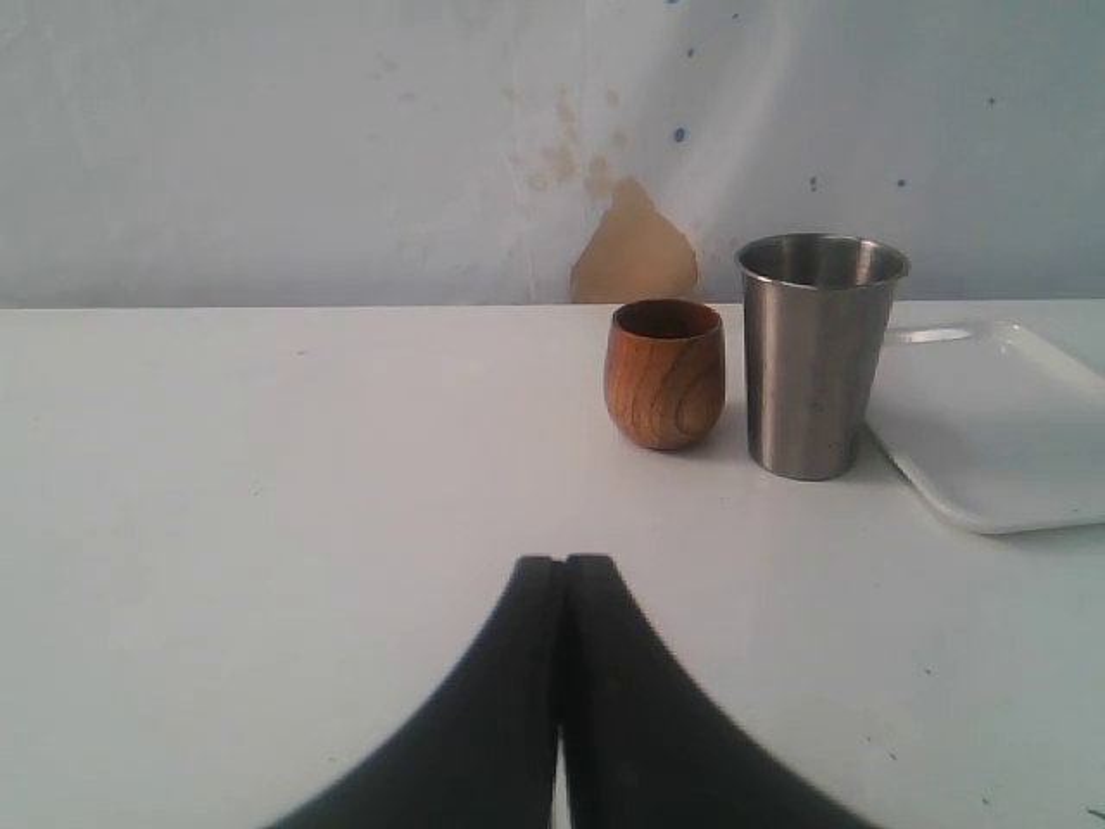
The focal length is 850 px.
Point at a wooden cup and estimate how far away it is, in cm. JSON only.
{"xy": [665, 349], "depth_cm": 46.9}
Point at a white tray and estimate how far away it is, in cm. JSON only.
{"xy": [988, 415], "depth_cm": 52.8}
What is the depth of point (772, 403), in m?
0.463
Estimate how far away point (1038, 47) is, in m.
0.653
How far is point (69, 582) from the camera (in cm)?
41.7
